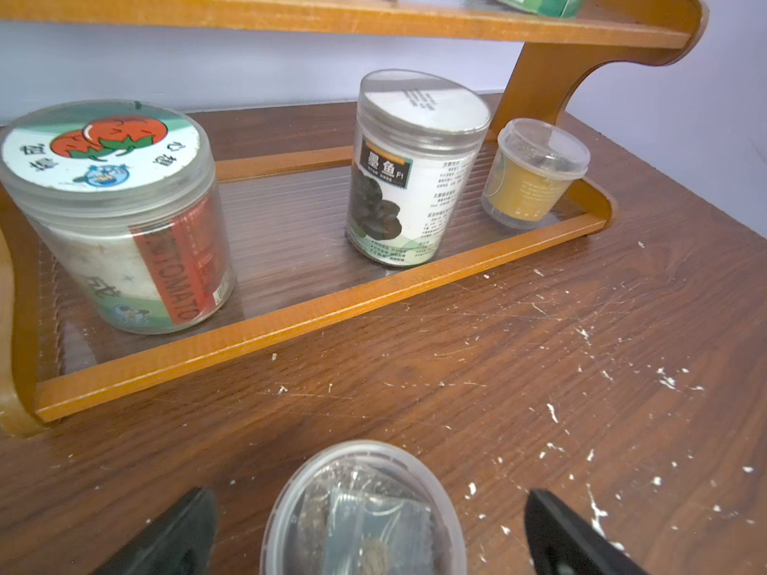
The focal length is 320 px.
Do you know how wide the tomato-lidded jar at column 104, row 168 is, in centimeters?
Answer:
8.8 centimeters.
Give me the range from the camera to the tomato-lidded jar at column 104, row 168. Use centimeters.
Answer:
13.7 centimeters.
